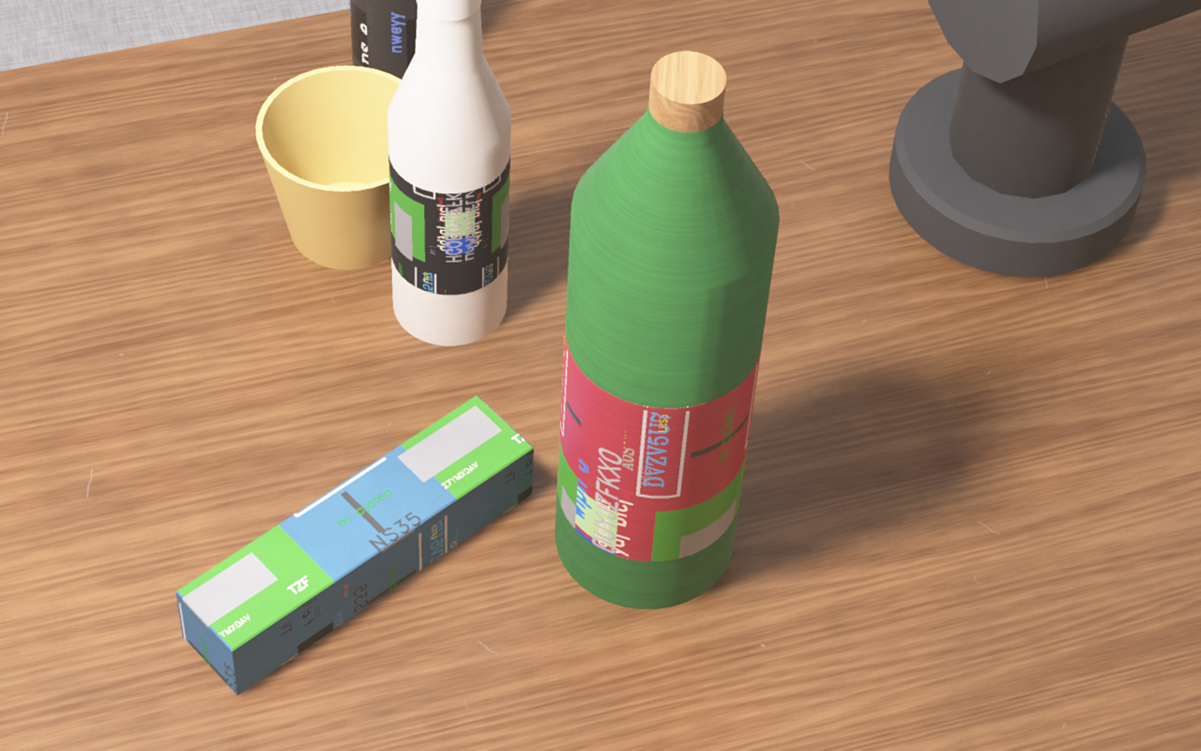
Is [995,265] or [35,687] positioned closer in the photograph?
[35,687]

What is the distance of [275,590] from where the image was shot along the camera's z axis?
1.175 m

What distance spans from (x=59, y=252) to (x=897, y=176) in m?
0.452

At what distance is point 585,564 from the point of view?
121.5cm

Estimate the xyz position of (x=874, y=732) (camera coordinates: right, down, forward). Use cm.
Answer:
(12.7, 16.6, 118.6)

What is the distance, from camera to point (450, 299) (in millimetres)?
1295

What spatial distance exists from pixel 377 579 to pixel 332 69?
0.961 ft

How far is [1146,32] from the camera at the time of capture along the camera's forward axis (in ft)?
4.918

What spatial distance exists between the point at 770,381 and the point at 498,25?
0.300 meters

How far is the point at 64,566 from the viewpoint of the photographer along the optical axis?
4.019 ft

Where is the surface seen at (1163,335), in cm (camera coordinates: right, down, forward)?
(29.9, -2.1, 134.9)

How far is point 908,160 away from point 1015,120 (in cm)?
7.5

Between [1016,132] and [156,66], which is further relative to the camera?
[156,66]

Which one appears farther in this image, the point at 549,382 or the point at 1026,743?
the point at 549,382

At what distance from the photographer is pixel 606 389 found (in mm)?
1107

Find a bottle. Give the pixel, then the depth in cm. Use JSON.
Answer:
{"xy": [662, 345], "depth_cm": 107.2}

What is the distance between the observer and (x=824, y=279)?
1.364 metres

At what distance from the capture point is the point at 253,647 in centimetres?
116.5
